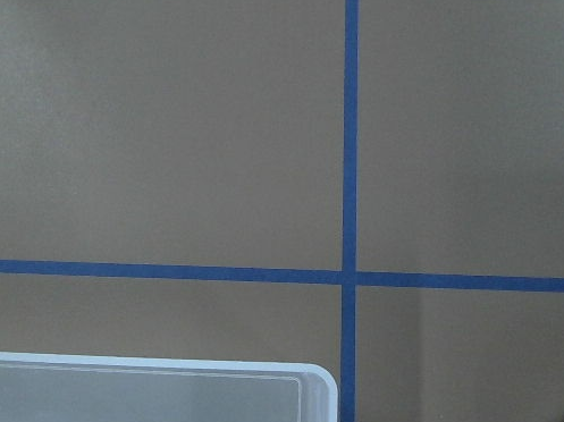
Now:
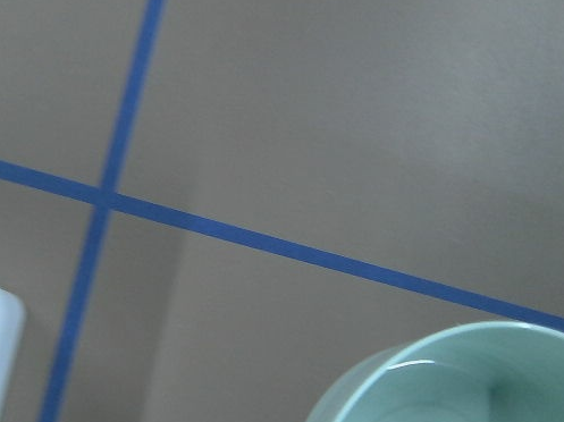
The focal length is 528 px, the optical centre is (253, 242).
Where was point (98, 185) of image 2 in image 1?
[341, 269]
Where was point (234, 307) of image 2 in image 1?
[478, 345]
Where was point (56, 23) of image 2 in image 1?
[279, 152]
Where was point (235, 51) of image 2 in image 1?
[421, 130]
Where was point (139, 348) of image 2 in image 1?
[406, 394]
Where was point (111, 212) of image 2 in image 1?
[357, 287]
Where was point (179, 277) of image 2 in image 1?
[424, 328]
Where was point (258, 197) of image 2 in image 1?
[473, 246]
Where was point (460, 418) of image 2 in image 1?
out of view
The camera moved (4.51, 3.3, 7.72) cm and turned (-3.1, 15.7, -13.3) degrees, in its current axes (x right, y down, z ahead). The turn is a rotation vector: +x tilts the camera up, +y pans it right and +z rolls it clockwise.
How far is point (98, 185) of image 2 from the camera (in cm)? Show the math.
In image 1: (341, 269)
Lens distortion: small
Corrected for the turn = (341, 269) rotated by (3.1, -15.7, 13.3) degrees = (191, 243)
Disparity in x = 191 - 98 = 93 px
Pixels from centre = 191 - 253 = -62 px
Depth = (focal length × move right - pixels from centre × move ahead) / disparity = (528 × 4.51 - (-62) × 7.72) / 93 = (2381.28 - (-478.64)) / 93 = 2859.92 / 93 = 30.8 cm
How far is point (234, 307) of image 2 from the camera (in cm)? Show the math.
In image 1: (478, 345)
Lens distortion: small
Corrected for the turn = (478, 345) rotated by (3.1, -15.7, 13.3) degrees = (298, 339)
Disparity in x = 298 - 234 = 64 px
Pixels from centre = 298 - 253 = 45 px
Depth = (focal length × move right - pixels from centre × move ahead) / disparity = (528 × 4.51 - 45 × 7.72) / 64 = (2381.28 - 347.4) / 64 = 2033.88 / 64 = 31.8 cm
